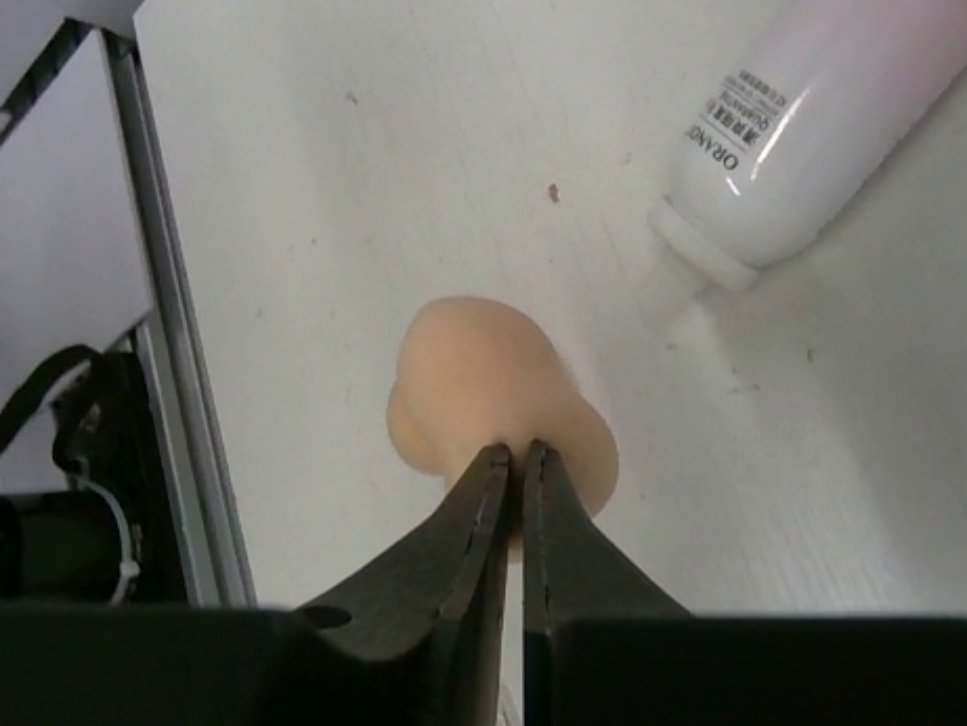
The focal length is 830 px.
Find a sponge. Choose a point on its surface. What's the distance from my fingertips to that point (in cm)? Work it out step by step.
Where the fingertips would meet: at (521, 462), depth ≈ 14.9 cm
Sponge: at (496, 391), depth ≈ 15.9 cm
Ahead = object depth − fingertip depth = 15.9 − 14.9 = 1.0 cm
Right of the fingertips ≈ -0.5 cm
Down from the fingertips ≈ -1.3 cm
Straight-line distance = √(ahead² + right² + down²) = √(1.0² + (-0.5)² + (-1.3)²) = 1.7 cm
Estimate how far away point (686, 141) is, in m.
0.211
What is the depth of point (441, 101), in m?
0.317
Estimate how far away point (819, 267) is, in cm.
22.9
